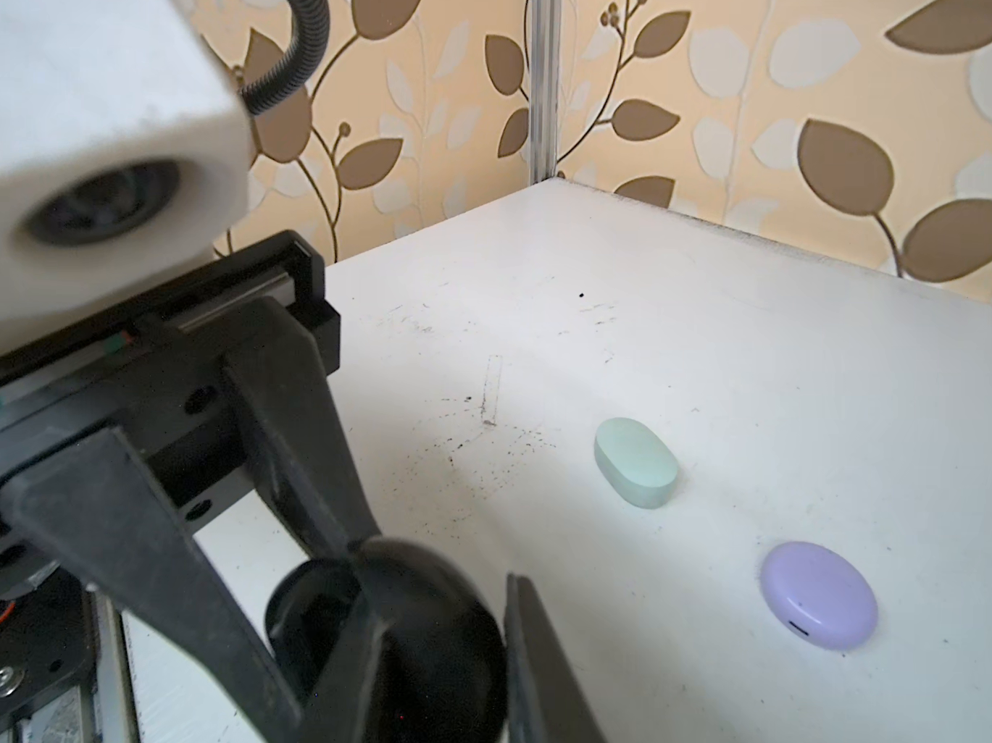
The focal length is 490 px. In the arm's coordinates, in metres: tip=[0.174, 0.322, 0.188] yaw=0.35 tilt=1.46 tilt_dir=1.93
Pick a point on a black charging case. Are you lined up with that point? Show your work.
Black charging case: at (432, 625)
Where the gripper would land if it went straight down: (439, 608)
Gap right in the image ≈ -0.001 m
Gap up in the image ≈ -0.008 m
Image right, in the arm's axes = (cos(yaw), sin(yaw)) = (cos(0.35), sin(0.35)) = (0.939, 0.343)
Image up, in the arm's axes = (-sin(yaw), cos(yaw)) = (-0.343, 0.939)
Move = gap right · image right + gap up · image up = -0.001 · (0.939, 0.343) + (-0.008) · (-0.343, 0.939) = (0.002, -0.008) m
Target = tip + move = (0.174, 0.322) + (0.002, -0.008) = (0.176, 0.314) m
Length of the move = √(0.002² + (-0.008)²) = 0.008 m
Lined up (within 0.02 m)? 0.008 < 0.02, so yes
